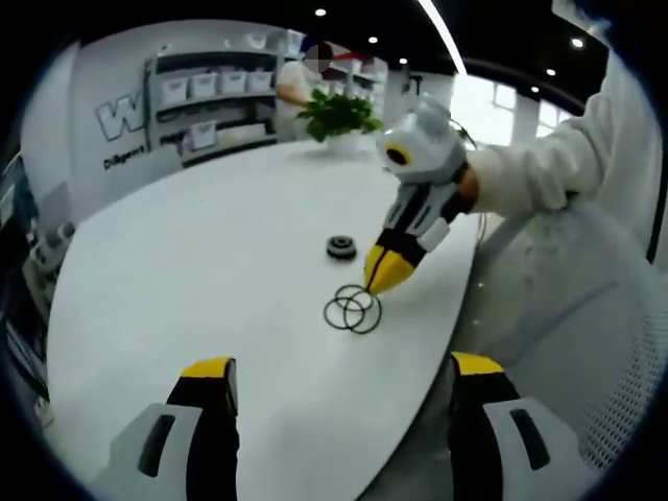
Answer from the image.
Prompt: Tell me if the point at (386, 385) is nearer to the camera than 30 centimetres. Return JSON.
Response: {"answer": true}

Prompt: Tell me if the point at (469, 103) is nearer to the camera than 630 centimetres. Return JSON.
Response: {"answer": true}

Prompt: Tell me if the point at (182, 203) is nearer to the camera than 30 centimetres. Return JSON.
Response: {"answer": false}

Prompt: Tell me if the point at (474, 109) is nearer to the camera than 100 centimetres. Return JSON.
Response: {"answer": false}

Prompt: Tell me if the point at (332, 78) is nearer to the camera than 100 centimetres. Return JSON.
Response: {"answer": false}

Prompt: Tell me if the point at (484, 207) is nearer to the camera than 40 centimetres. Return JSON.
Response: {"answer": true}

